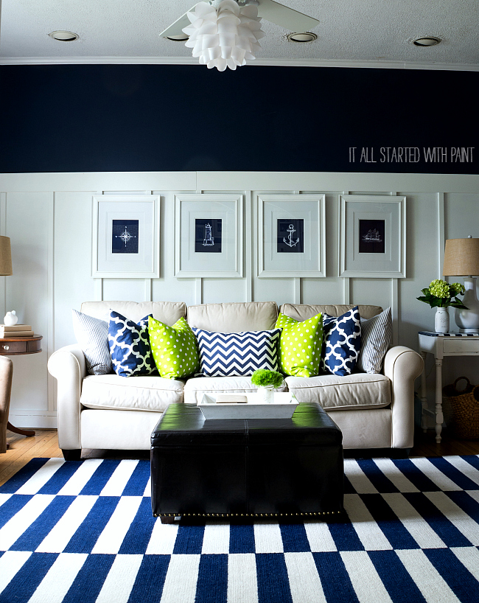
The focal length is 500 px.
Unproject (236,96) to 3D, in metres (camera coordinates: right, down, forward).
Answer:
(-0.02, -1.69, 4.13)

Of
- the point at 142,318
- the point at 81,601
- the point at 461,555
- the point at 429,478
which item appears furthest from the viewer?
the point at 142,318

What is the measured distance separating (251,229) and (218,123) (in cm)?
92

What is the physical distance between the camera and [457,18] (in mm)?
3461

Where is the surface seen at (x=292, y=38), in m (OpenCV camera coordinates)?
(0.40, -1.98, 3.77)

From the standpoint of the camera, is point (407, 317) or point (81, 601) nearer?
point (81, 601)

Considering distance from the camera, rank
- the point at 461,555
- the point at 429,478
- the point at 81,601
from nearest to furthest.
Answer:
the point at 81,601, the point at 461,555, the point at 429,478

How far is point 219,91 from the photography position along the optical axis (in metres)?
4.13

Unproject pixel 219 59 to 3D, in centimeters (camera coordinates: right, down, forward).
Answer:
(-9, -106, 219)

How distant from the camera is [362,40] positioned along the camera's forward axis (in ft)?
12.5

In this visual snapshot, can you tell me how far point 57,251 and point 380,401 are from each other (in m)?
2.75

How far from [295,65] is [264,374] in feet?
9.14

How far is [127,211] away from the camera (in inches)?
161

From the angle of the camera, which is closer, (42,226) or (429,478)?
(429,478)

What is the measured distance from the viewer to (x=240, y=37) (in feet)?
6.85

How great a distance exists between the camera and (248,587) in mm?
1745

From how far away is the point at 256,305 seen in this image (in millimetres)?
3844

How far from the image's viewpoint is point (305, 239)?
411 cm

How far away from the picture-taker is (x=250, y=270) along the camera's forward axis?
412cm

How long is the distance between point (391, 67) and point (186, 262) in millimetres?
2357

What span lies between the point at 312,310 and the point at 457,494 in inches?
65.2

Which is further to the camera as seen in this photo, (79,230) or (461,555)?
(79,230)

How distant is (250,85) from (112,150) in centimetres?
126
